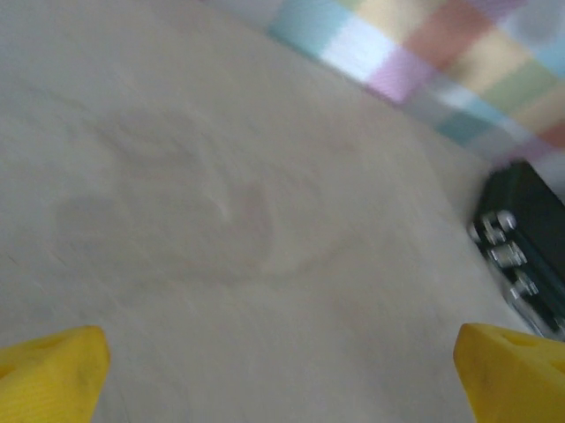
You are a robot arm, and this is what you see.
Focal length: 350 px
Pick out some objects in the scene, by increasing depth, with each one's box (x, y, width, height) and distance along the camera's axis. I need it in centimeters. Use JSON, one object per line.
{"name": "black box", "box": [469, 161, 96, 179], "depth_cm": 47.4}
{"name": "colorful checkered cloth", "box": [208, 0, 357, 183], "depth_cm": 52.8}

